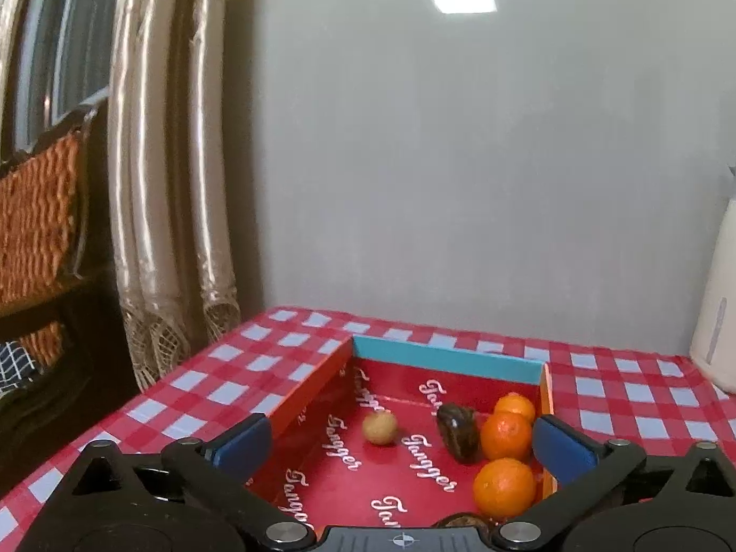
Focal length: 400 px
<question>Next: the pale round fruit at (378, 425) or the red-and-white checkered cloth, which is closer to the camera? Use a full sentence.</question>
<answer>When the pale round fruit at (378, 425) and the red-and-white checkered cloth are compared by distance to the camera, the closer is the pale round fruit.</answer>
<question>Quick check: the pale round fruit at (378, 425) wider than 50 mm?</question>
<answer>Nope.</answer>
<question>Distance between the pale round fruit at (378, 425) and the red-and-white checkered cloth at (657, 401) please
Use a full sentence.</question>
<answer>The pale round fruit at (378, 425) and the red-and-white checkered cloth at (657, 401) are 280 mm apart.</answer>
